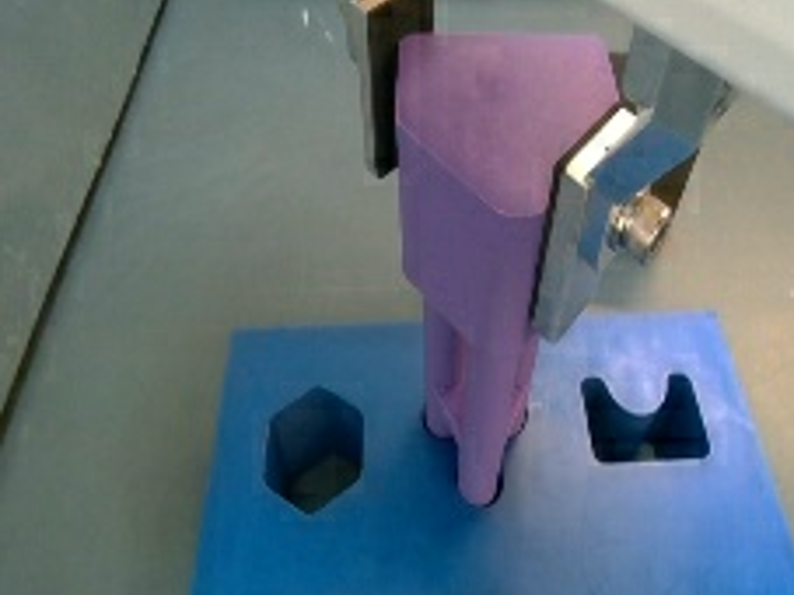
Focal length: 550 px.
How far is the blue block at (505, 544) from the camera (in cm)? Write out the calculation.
Real size ≈ 22.4 cm
Opposite edges: (204, 544), (792, 544)
Size in pixels = 792 - 204 = 588 px
Distance from the camera = focal length * real size / size in pixels = 550 * 22.4 / 588 = 21.0 cm
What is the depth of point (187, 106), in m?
0.40
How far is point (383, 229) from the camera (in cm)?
34.5
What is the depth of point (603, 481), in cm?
21.9
